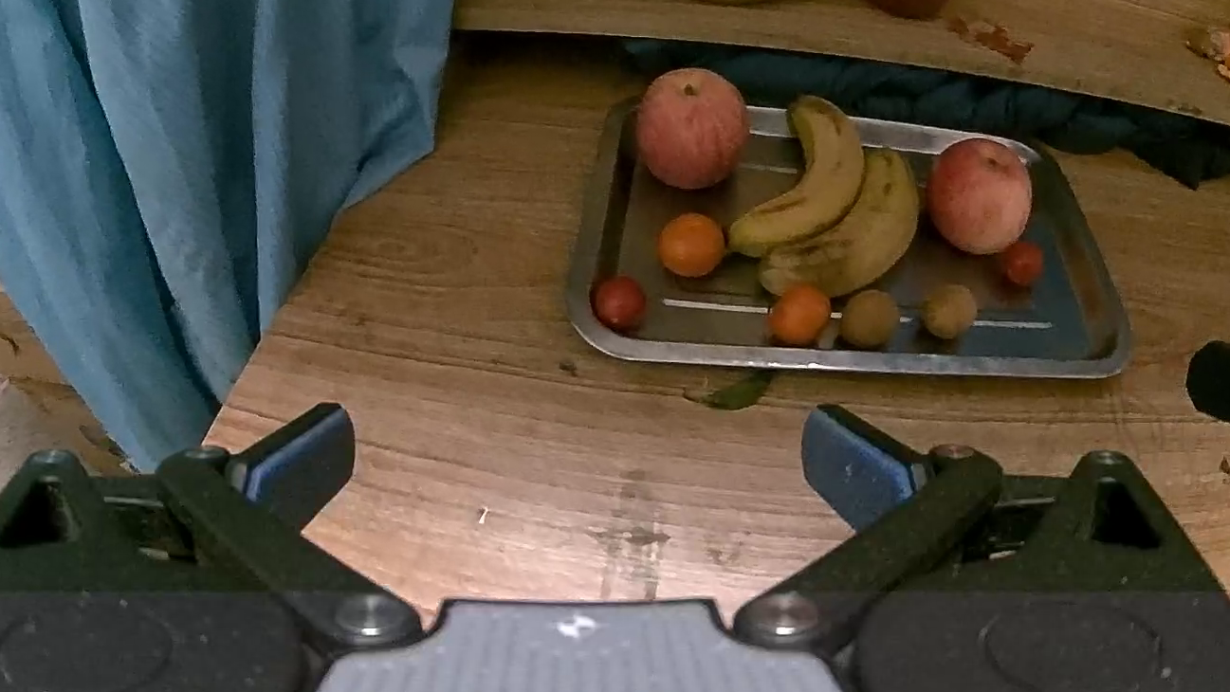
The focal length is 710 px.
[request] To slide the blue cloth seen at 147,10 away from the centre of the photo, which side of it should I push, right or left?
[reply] right
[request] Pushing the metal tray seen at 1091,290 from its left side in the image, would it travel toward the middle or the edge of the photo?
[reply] the edge
